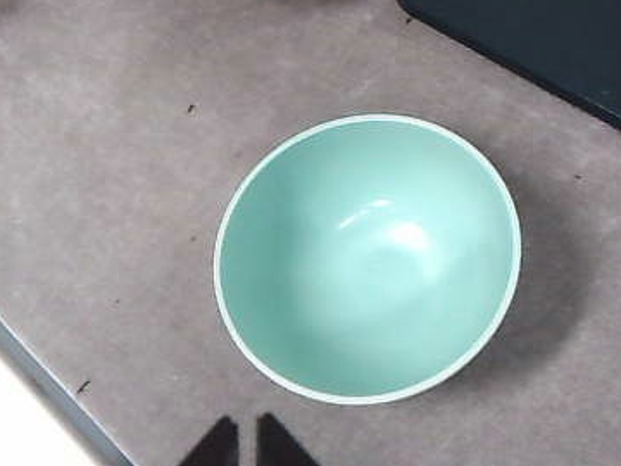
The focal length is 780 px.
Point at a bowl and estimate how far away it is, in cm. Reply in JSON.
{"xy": [370, 244], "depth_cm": 35.9}
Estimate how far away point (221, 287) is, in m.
0.311
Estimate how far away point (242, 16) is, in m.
0.433
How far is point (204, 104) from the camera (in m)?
0.420
